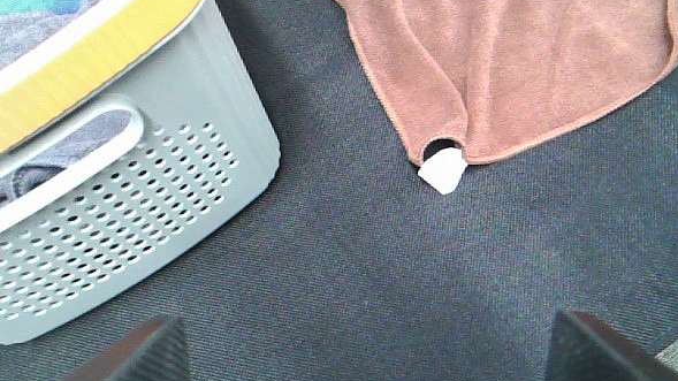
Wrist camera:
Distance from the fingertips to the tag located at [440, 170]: 262 mm.
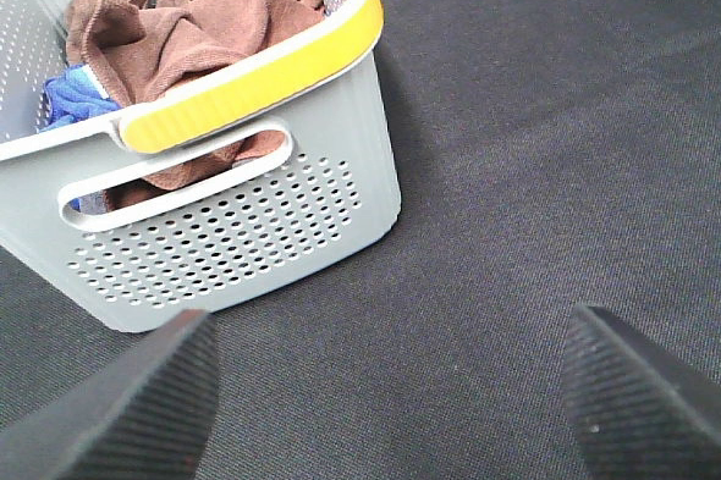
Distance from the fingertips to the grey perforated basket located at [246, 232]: 262 mm.
